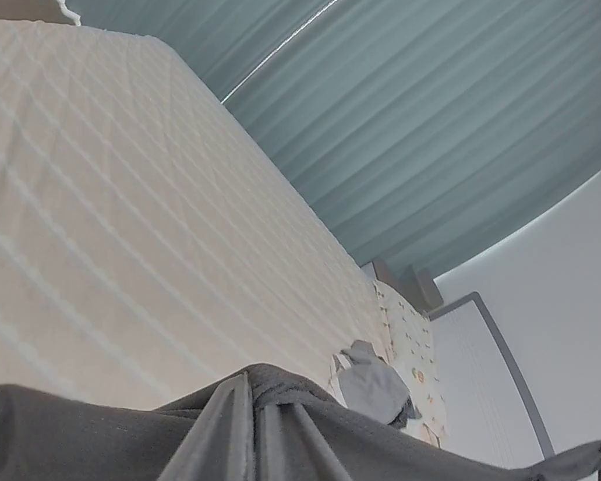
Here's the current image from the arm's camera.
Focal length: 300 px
Which is closer to the camera if you compare the spot at (474, 216) and the spot at (149, 308)? spot at (149, 308)
what is distance of the spot at (135, 27) to the camera
In mm, please. Digits only. 1326
How much distance lies between the spot at (286, 314) and the spot at (203, 363), point to point? In mm, please. Digits only. 318
Please identify which of the spot at (3, 126) and the spot at (286, 314) is nearest the camera. spot at (3, 126)
how far the spot at (474, 216) from the spot at (3, 126)
In mm, please. Digits only. 2122
What's nearer the camera in this picture, the spot at (203, 363) or the spot at (353, 102)? spot at (203, 363)
Could you tell me how far apart the spot at (135, 27) and the spot at (353, 102) really are? In mm, please. Digits only. 1316
